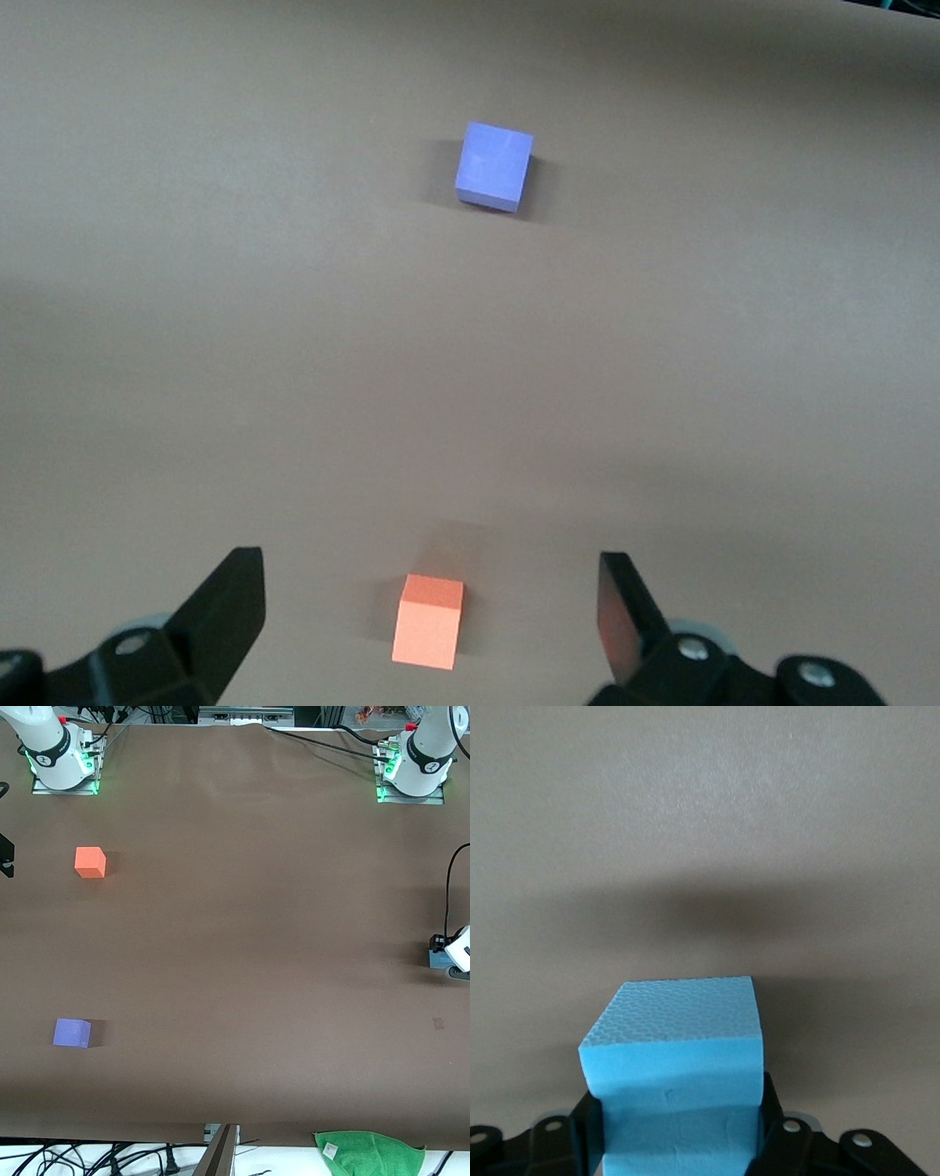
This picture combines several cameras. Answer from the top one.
(1) Planning a pinch grasp on the orange block at (429, 623): how wide is it? (Unit: cm) Roughly is fine. Tell me briefly.
Solution: Approximately 6 centimetres.
(2) Depth to the orange block at (429, 623), please. (Unit: cm) Roughly is fine. Tell me briefly.
Solution: Maybe 55 centimetres.
